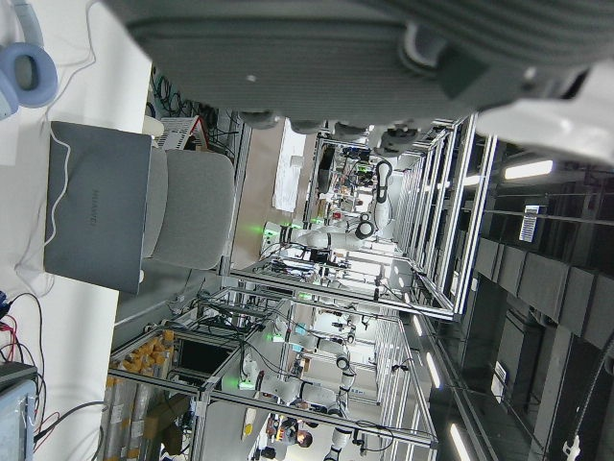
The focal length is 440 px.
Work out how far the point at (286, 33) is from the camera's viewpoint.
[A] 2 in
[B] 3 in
B
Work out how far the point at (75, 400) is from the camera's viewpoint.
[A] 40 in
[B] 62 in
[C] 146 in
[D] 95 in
A
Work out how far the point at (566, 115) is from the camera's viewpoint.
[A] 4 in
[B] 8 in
A
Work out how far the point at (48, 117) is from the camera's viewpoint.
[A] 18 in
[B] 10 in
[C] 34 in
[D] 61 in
C
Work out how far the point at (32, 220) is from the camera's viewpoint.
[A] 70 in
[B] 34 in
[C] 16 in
B
